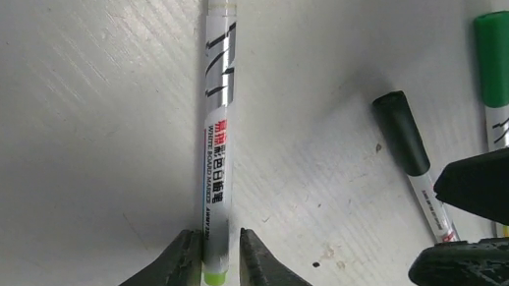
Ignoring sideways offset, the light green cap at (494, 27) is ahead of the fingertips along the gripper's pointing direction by six centimetres.
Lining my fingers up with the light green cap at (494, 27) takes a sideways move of eleven centimetres right.
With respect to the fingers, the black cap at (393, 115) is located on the right.
